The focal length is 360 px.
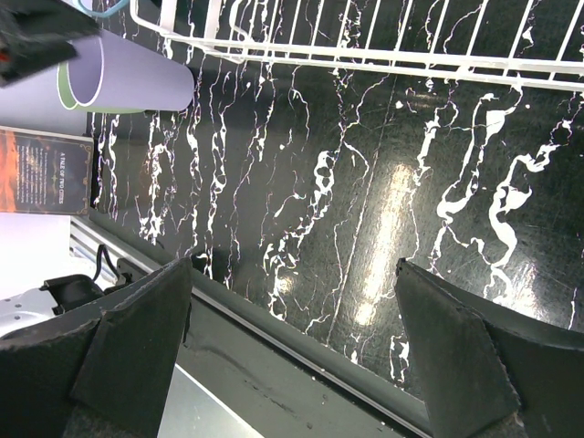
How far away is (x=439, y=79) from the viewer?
296 mm

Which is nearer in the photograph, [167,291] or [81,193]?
[167,291]

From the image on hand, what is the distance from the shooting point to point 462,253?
29.7 centimetres

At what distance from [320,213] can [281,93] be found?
14.1 centimetres

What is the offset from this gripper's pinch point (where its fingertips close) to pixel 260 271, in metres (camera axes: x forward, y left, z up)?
(0.286, 0.041, -0.040)

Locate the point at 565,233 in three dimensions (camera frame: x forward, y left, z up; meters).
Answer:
(0.254, -0.194, -0.007)

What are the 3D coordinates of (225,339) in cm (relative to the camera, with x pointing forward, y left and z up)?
(48.2, 9.4, -15.8)

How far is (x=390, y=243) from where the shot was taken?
33.4 centimetres

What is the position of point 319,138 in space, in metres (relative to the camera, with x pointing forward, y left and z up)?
(0.369, -0.025, 0.087)

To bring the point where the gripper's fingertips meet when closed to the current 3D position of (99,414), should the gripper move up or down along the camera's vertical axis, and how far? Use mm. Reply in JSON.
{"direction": "down", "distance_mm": 24}

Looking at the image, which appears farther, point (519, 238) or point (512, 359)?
point (519, 238)

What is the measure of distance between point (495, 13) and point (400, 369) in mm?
311

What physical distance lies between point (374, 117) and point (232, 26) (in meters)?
0.22

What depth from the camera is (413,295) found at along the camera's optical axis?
0.412 ft

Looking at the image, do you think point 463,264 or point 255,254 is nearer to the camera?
point 463,264

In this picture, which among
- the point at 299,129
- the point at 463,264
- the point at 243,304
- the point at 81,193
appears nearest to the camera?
the point at 463,264

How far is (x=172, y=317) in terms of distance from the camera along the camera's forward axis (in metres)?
0.13

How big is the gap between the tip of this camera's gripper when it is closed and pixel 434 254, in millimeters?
203

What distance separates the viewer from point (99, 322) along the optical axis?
83mm

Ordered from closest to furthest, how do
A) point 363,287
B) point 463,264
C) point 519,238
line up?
point 519,238 < point 463,264 < point 363,287

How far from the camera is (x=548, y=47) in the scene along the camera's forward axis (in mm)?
250

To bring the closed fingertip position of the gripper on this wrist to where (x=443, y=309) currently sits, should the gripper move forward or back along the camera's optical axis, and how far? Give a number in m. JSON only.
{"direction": "back", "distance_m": 0.048}

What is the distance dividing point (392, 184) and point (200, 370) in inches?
15.33

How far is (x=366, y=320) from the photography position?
35.6 centimetres

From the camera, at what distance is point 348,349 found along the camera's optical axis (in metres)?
0.37

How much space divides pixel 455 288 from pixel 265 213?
1.074ft
